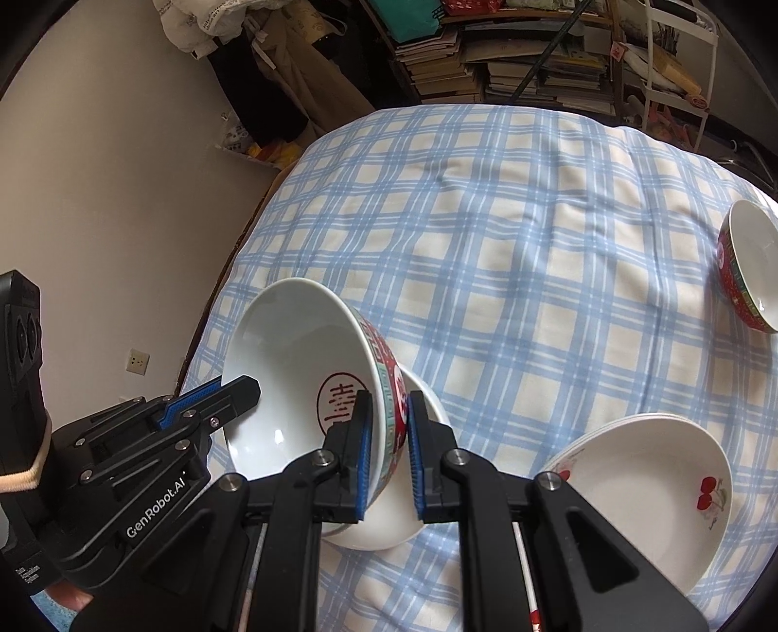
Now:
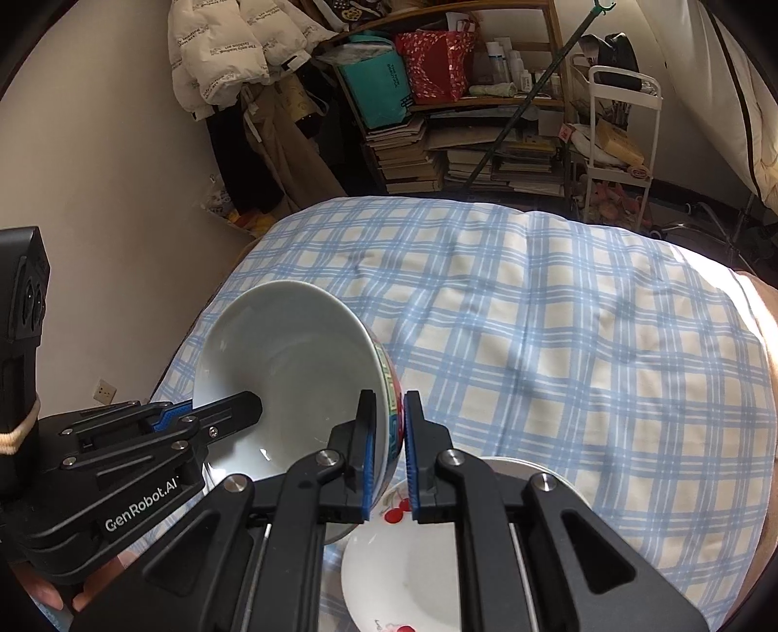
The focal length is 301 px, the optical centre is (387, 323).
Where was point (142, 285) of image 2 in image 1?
[162, 240]
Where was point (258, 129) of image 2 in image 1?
[271, 56]
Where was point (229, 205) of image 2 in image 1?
[247, 140]
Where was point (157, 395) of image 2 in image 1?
[195, 361]
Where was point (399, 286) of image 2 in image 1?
[502, 199]
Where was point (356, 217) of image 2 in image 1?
[420, 124]
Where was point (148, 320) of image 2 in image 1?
[173, 275]
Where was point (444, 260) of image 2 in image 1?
[548, 171]
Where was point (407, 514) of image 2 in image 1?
hidden
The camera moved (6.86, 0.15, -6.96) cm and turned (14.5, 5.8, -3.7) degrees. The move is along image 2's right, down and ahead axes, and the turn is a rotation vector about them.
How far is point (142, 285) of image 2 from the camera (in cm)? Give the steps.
Match in image 1: (162, 240)
Lens distortion: too large to triangulate
Depth ≈ 85.0 cm
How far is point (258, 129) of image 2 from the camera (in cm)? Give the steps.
Match in image 1: (271, 56)
Lens distortion: too large to triangulate
Depth ≈ 78.1 cm
